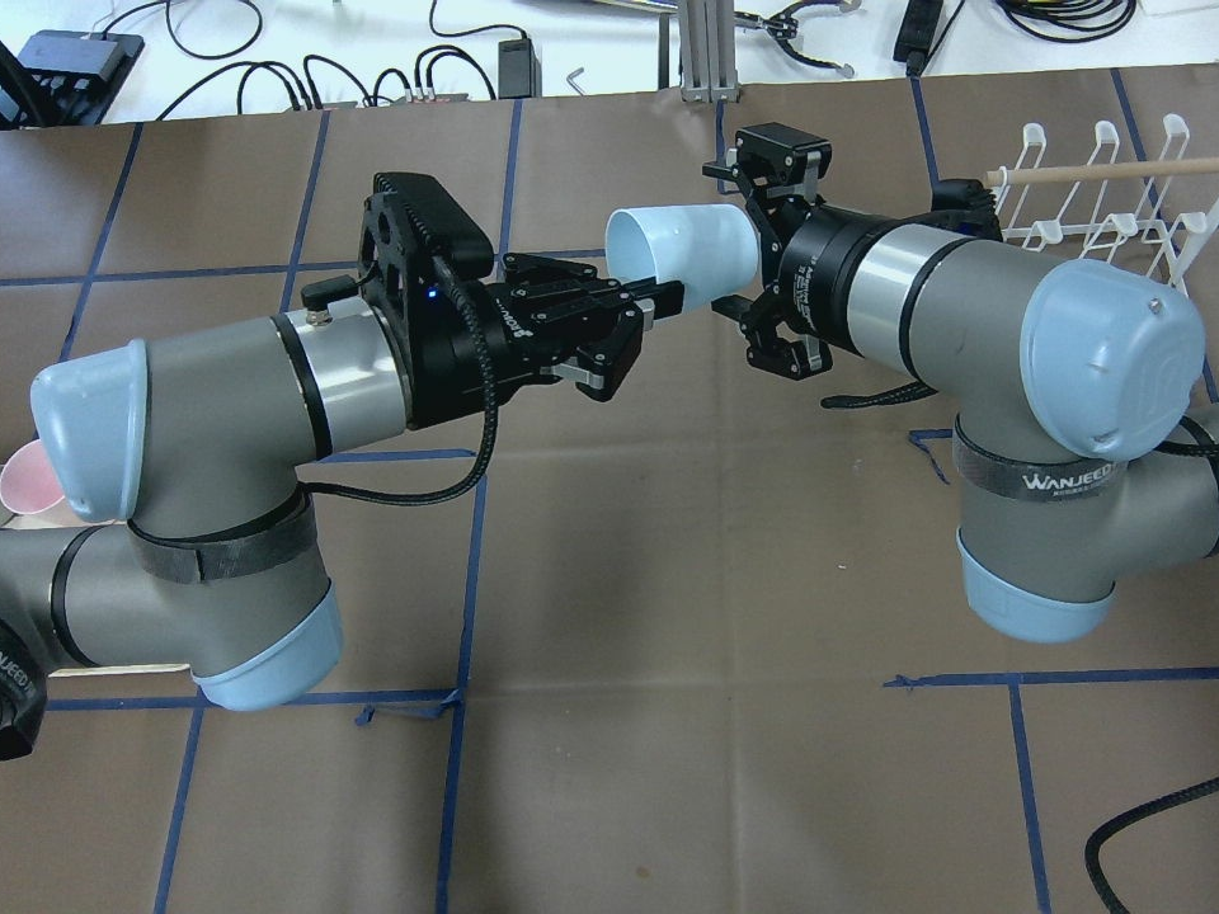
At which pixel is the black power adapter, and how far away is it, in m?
(518, 70), 1.205 m
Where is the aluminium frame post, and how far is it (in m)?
(706, 56), 1.006 m
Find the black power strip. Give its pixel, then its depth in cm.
(917, 26), 119.2 cm
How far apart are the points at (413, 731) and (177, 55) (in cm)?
108.9
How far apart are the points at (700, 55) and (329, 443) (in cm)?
74.2
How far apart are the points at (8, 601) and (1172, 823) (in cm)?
81.1
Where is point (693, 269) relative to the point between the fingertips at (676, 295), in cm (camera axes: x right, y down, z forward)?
1.1, -1.6, 0.1
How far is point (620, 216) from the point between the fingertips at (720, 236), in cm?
7.0
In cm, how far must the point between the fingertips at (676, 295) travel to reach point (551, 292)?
8.5
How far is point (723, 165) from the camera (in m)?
0.564
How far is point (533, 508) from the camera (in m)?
0.867
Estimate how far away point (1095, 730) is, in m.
0.753
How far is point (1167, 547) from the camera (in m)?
0.428
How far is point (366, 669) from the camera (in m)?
0.807
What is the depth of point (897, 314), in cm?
42.2
